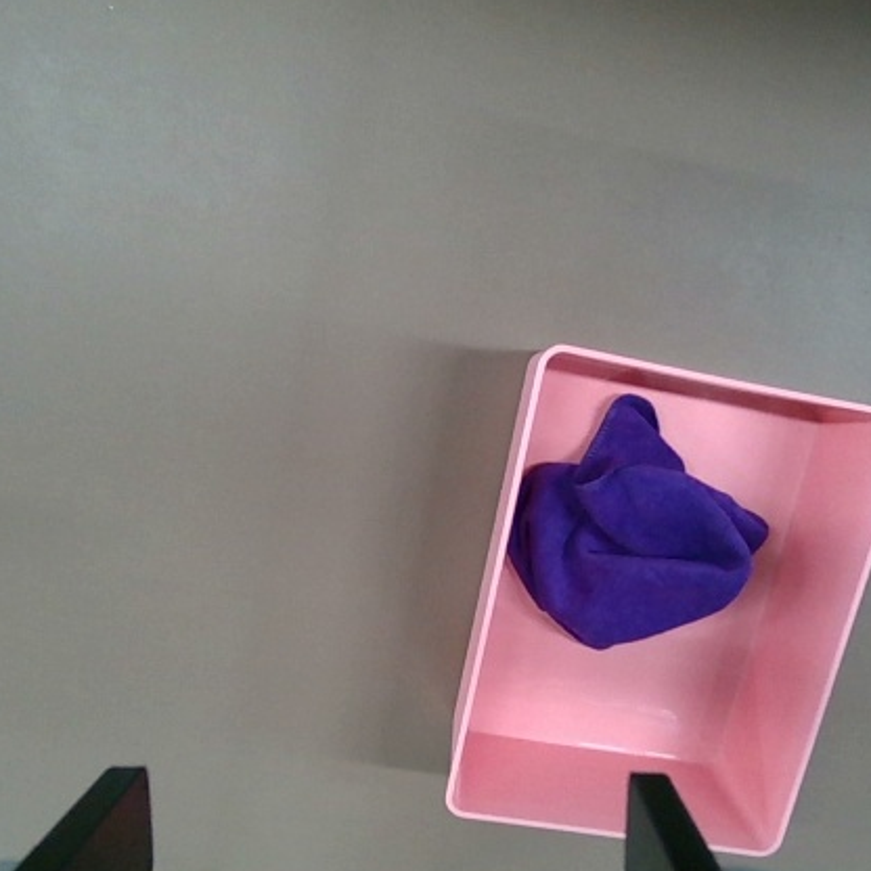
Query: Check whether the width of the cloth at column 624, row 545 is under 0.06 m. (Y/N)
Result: N
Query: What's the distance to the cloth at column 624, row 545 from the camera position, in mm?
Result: 570
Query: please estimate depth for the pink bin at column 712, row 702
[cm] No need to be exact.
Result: 65
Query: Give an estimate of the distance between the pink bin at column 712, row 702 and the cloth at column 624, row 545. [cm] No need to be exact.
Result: 17
